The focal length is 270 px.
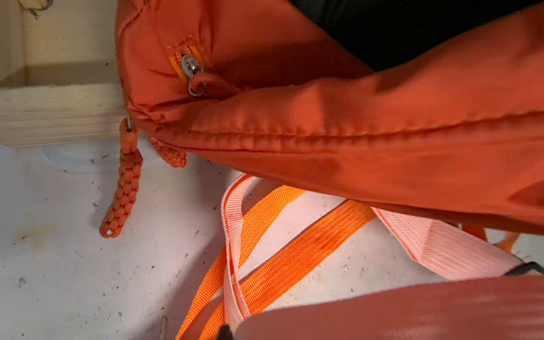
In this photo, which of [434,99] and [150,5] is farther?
[150,5]

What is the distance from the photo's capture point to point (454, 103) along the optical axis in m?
0.084

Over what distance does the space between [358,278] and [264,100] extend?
19.8 centimetres

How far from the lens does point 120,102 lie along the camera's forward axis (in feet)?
0.487

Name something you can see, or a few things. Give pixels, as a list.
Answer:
- strap (447,334)

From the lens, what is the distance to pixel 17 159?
0.165 meters

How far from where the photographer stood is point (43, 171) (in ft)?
0.557

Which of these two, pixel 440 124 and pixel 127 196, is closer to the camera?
pixel 440 124

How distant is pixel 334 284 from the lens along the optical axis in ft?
0.778

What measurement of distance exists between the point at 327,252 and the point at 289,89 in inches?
6.52

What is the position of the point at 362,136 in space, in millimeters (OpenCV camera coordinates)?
(28, -10, 92)

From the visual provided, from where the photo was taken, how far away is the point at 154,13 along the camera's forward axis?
116 millimetres

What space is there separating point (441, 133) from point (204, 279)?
0.553ft

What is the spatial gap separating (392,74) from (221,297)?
6.93 inches

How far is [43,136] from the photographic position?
159 millimetres

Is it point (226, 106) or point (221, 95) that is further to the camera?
point (221, 95)

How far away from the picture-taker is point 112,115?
0.155 metres

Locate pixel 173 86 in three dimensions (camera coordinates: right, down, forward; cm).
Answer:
(-4.9, -3.8, 12.8)
